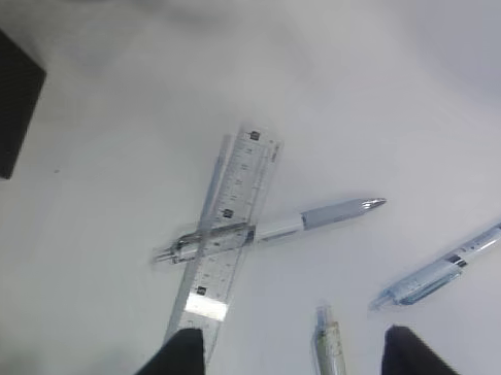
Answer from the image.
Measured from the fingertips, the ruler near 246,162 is 22.0 cm away.
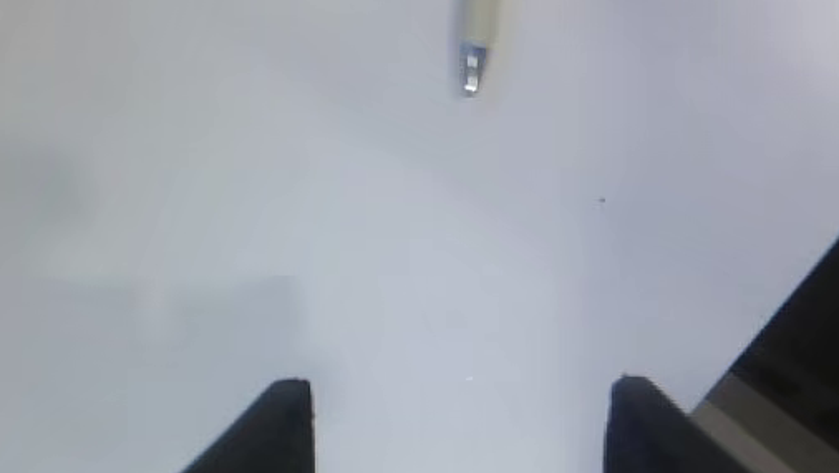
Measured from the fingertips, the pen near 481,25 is 16.8 cm away.
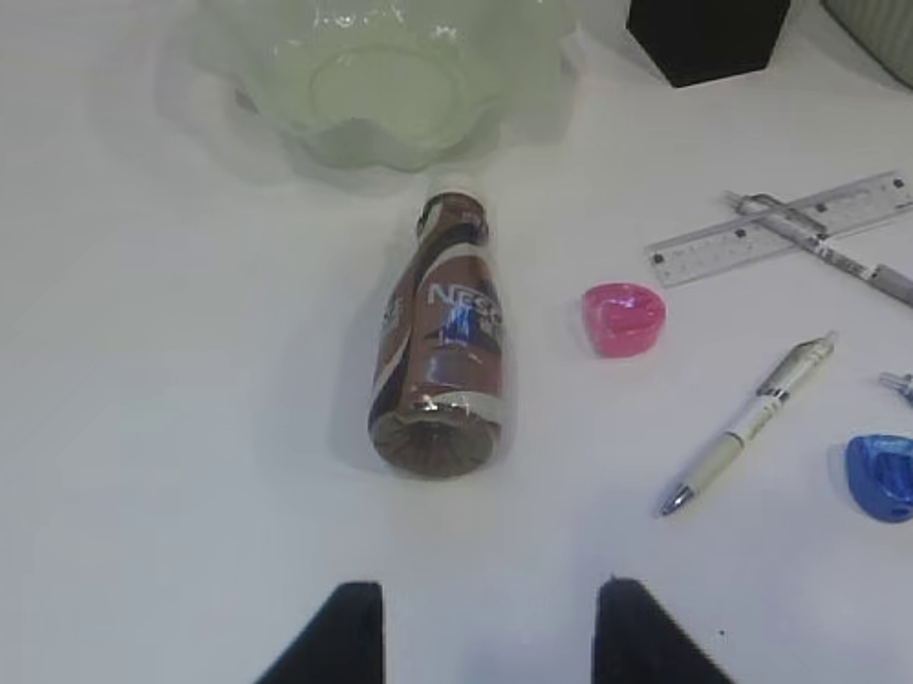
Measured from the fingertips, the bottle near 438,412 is 25.4 cm away.
